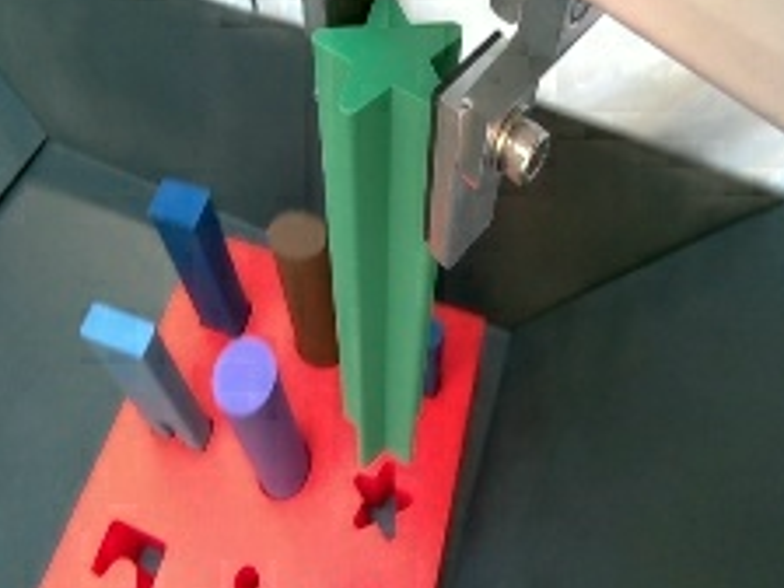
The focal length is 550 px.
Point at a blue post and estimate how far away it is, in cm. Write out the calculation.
Pixel: (183, 215)
Opposite edges: (179, 268), (226, 245)
Apparent size = √((226 - 179)² + (268 - 245)²) = 52 px
Real size ≈ 3.2 cm
Depth = focal length × real size / apparent size = 550 × 3.2 / 52 = 33.8 cm
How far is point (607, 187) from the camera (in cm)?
34.1
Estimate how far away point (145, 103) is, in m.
0.482
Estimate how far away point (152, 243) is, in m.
0.499
